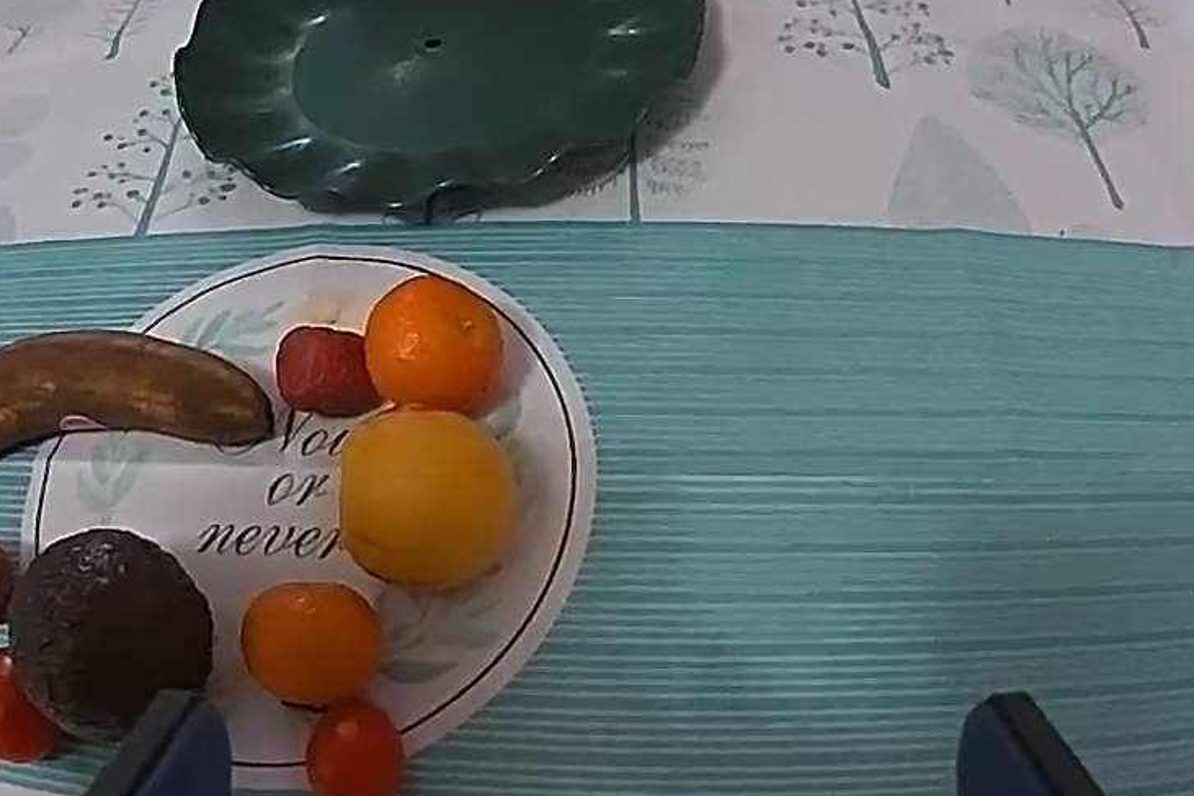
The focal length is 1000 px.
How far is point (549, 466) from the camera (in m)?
0.32
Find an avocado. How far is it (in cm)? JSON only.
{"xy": [113, 625], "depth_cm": 24.6}
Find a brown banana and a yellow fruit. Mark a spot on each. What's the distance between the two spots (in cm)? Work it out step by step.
Brown banana: at (40, 388), depth ≈ 31.1 cm
Yellow fruit: at (422, 476), depth ≈ 26.9 cm
Gap in the image plane ≈ 15.0 cm
Depth gap = 31.1 − 26.9 = 4.2 cm
Straight-line distance = √(gap in the image plane² + depth gap²) = √(15.0² + 4.2²) = 15.6 cm
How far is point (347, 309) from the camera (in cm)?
36.1
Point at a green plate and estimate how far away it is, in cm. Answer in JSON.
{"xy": [458, 49], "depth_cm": 43.3}
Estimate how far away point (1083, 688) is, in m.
0.28
